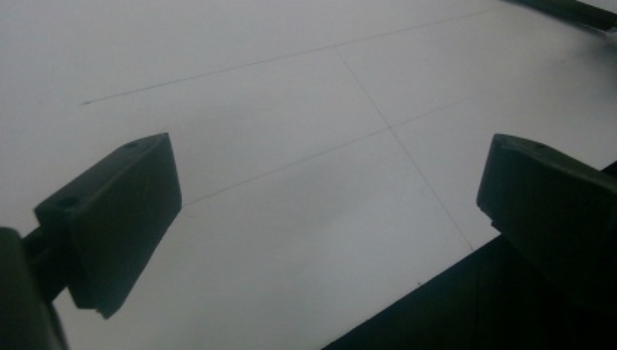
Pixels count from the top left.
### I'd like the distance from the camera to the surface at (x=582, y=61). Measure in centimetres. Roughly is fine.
35 centimetres

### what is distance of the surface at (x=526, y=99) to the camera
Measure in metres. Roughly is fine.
0.30 metres

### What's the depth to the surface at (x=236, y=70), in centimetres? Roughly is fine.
24 centimetres

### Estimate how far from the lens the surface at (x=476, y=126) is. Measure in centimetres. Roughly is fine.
27 centimetres

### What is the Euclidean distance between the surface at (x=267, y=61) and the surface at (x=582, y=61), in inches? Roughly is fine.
14 inches

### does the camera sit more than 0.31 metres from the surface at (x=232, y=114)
no

